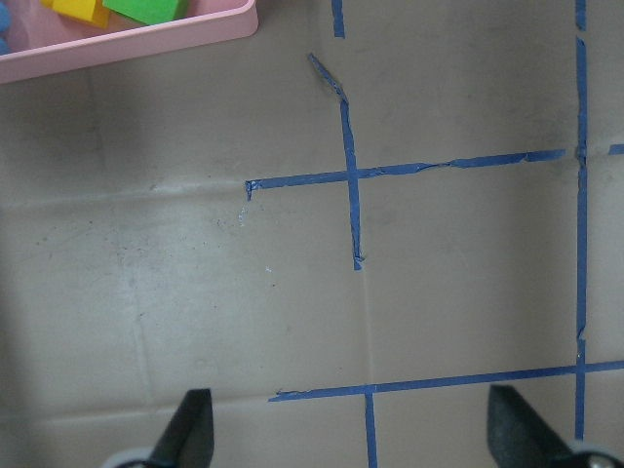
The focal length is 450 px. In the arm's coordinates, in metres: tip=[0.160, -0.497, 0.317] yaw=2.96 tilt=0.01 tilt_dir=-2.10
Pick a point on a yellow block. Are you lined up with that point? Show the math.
Yellow block: pixel (88, 15)
Spot straight below the gripper: (325, 256)
Offset right in the image ≈ -0.215 m
Offset up in the image ≈ 0.236 m
Image right, in the arm's axes = (cos(yaw), sin(yaw)) = (cos(2.96), sin(2.96)) = (-0.984, 0.181)
Image up, in the arm's axes = (-sin(yaw), cos(yaw)) = (-0.181, -0.984)
Move = offset right * image right + offset up * image up = -0.215 * (-0.984, 0.181) + 0.236 * (-0.181, -0.984) = (0.169, -0.271) m
New position = tip + move = (0.160, -0.497) + (0.169, -0.271) = (0.329, -0.768) m
Distance to move = sqrt(0.169^2 + (-0.271)^2) = 0.319 m
Lined up (within 0.02 m)? 0.319 >= 0.02, so no
